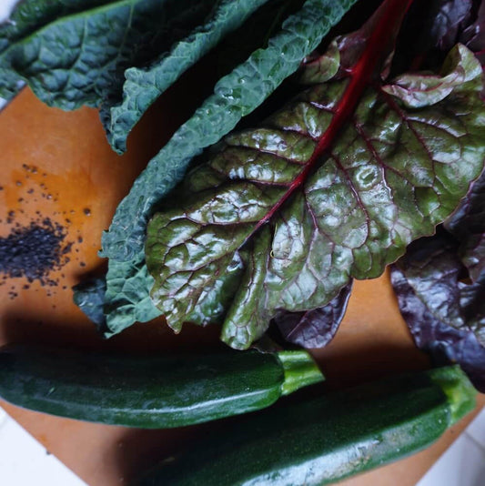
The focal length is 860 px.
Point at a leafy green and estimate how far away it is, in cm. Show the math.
Location: (127, 295)
Opposite edges: (122, 329), (133, 260)
Apparent size = √((133 - 122)² + (329 - 260)²) = 70 px
True size ≈ 4.1 cm
Depth = focal length × true size / apparent size = 860 × 4.1 / 70 = 50.4 cm
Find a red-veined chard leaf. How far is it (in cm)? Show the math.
Location: (314, 322)
Opposite edges: (283, 337), (348, 301)
Apparent size = √((348 - 283)² + (337 - 301)²) = 74 px
True size ≈ 4.5 cm
Depth = focal length × true size / apparent size = 860 × 4.5 / 74 = 52.3 cm
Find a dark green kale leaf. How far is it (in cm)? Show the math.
Location: (92, 299)
Opposite edges: (87, 280), (101, 331)
Apparent size = √((101 - 87)² + (331 - 280)²) = 53 px
True size ≈ 3.2 cm
Depth = focal length × true size / apparent size = 860 × 3.2 / 53 = 51.9 cm
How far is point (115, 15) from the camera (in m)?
0.46
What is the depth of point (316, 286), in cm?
47.2
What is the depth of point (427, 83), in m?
0.44
